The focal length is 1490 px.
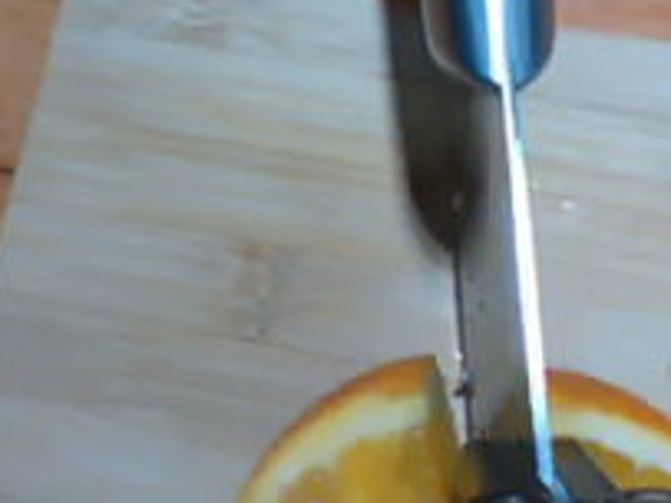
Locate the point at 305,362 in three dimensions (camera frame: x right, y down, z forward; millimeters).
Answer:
(-6, 21, 285)

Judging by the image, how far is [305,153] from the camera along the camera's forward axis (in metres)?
0.294

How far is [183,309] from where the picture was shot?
0.948ft

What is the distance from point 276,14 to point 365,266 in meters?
0.056

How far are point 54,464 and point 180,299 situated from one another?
1.53 inches

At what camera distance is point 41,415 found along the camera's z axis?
0.288 metres

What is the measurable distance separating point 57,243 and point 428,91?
0.079 metres

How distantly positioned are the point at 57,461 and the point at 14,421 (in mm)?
12

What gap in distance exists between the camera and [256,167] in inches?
11.58

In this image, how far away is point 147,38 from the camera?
302mm

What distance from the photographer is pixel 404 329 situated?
0.285m

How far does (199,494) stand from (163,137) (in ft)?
0.230

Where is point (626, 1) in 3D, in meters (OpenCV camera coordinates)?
(0.061, -0.052, 0.313)

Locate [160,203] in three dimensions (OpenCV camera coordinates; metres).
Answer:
(-0.035, -0.009, 0.294)

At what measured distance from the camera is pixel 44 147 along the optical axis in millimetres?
299

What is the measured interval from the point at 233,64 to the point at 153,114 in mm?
19

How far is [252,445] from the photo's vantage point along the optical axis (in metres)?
0.282

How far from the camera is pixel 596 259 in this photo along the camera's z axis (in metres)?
0.285
